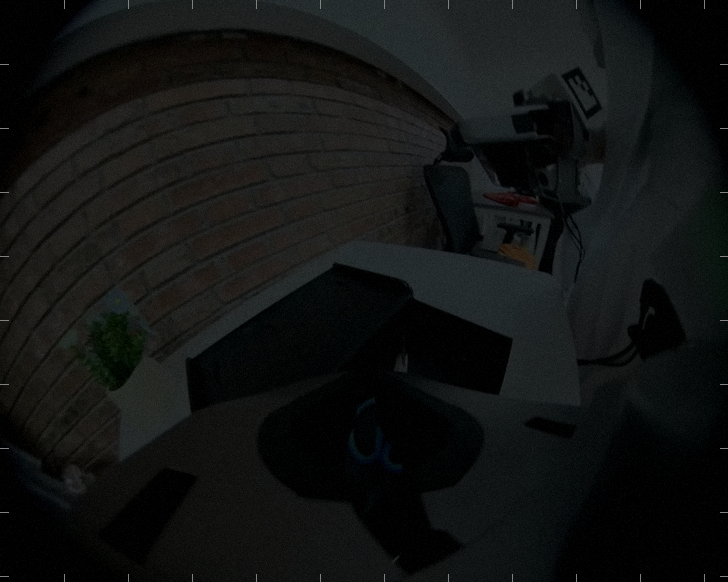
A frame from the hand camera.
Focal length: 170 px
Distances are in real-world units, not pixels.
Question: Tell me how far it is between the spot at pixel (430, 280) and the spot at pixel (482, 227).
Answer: 255 cm

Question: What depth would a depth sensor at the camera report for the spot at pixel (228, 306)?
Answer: 38 cm

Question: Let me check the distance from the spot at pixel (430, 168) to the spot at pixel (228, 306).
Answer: 101 cm

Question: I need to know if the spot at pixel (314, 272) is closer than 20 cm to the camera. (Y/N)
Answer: N

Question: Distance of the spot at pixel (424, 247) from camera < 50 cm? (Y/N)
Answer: N

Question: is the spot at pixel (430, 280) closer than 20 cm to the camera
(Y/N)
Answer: N

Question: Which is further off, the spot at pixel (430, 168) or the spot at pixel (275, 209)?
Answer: the spot at pixel (430, 168)

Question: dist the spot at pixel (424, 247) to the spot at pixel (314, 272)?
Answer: 94 cm

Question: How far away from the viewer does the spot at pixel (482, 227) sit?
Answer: 214 cm

